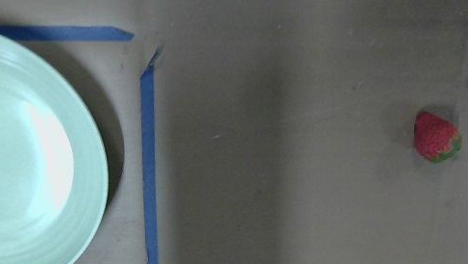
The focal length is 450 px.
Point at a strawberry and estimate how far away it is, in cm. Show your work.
Position in the image: (437, 137)
Opposite edges: (414, 128), (458, 150)
Apparent span = sqrt((458 - 414)^2 + (150 - 128)^2) = 49 px
True span: about 3.5 cm
Distance from the camera = focal length * true span / apparent span = 450 * 3.5 / 49 = 32.1 cm
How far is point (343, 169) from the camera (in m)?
0.362
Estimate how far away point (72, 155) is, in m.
0.331
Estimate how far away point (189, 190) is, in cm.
35.7
